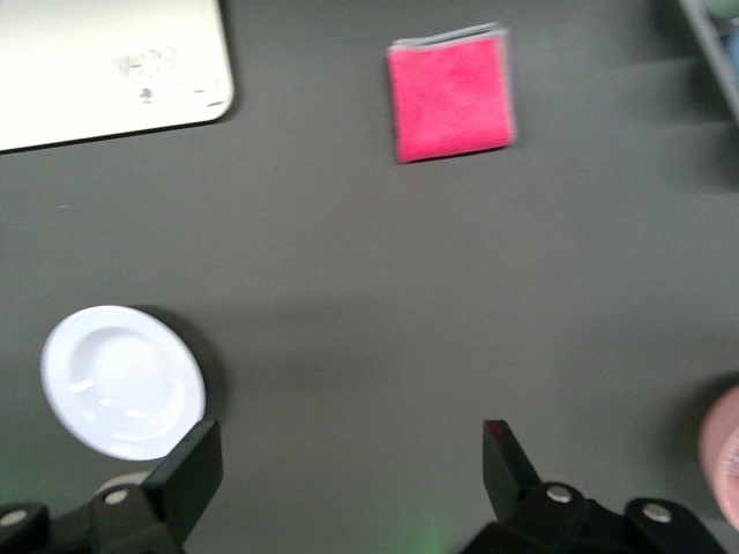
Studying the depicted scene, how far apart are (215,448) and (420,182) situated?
40.6 cm

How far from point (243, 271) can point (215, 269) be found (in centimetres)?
3.6

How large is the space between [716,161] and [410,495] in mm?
542

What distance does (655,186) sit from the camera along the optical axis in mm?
479

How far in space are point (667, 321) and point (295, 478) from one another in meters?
0.518

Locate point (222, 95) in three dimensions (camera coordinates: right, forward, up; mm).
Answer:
(-171, 504, 208)

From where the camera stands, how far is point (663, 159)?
0.472m

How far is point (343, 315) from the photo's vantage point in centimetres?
55.5

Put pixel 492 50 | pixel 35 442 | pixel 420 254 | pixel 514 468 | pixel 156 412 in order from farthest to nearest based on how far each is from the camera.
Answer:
pixel 35 442 → pixel 156 412 → pixel 420 254 → pixel 492 50 → pixel 514 468

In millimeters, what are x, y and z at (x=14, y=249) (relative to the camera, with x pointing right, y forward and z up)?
(-476, 587, 38)

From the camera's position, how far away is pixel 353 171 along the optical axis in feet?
1.677

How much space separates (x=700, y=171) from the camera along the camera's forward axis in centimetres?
47.0

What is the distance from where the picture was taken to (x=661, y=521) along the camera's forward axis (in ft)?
0.304

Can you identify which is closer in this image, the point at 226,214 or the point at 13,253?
the point at 226,214

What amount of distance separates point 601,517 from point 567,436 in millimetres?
517

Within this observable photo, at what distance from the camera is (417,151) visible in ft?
1.602

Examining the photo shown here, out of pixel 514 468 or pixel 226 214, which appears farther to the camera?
pixel 226 214

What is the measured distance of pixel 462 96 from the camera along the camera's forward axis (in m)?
0.469

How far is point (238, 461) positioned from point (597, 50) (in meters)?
0.670

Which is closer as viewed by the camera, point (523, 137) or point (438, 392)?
point (523, 137)

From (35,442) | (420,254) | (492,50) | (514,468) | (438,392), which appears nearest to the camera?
(514,468)

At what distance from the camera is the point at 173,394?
1.939 feet

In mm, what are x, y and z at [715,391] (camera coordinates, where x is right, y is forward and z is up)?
(406, 525, -135)
